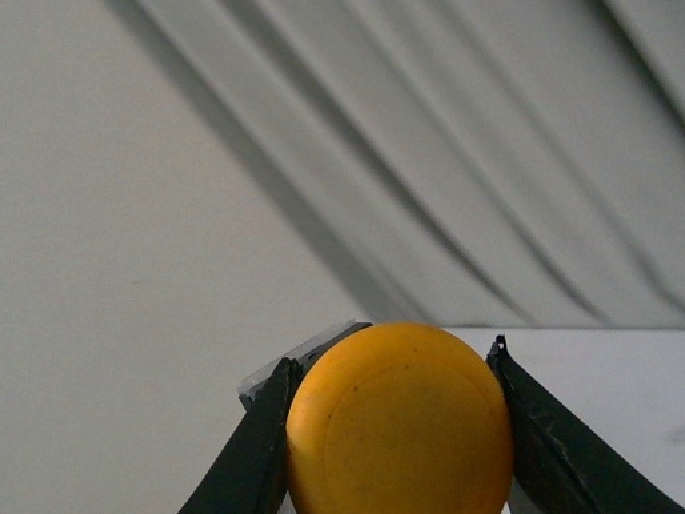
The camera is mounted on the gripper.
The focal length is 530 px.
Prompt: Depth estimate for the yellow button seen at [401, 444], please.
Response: Approx. 7.9 cm.

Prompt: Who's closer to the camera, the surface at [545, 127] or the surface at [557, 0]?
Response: The surface at [557, 0].

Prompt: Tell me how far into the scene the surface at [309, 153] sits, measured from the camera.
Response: Approx. 80.2 cm.

